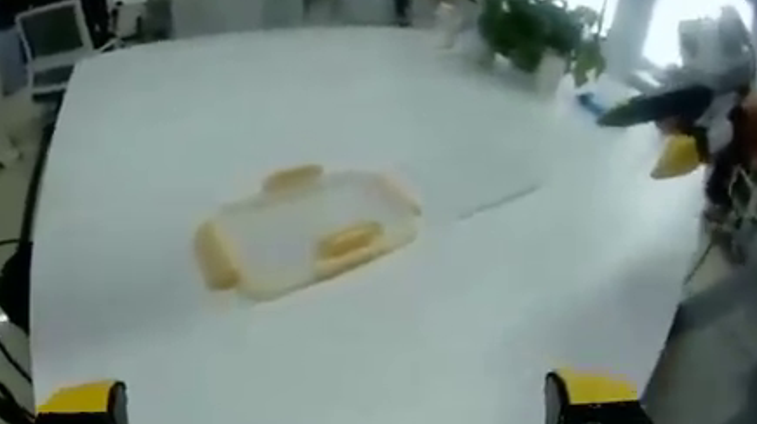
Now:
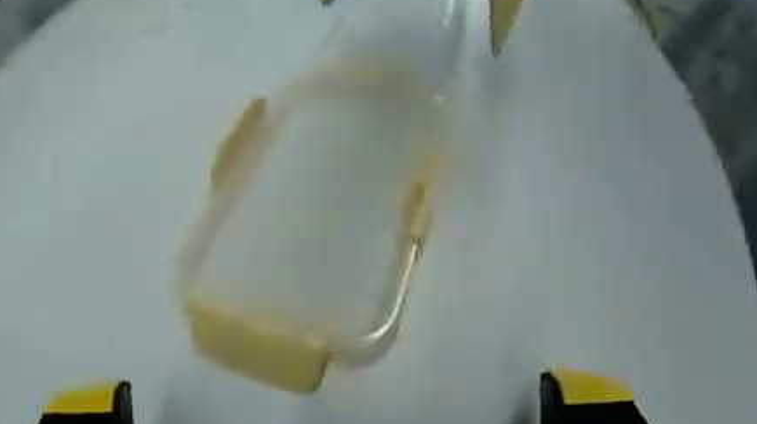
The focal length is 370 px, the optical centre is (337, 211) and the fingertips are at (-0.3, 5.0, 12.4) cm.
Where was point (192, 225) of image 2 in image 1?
[240, 198]
